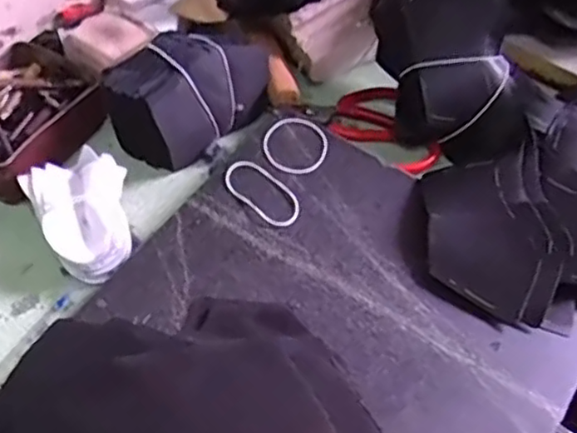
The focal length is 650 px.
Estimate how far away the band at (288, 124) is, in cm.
52.3
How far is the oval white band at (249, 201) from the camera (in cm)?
49.4
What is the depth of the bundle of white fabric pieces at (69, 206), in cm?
48.6
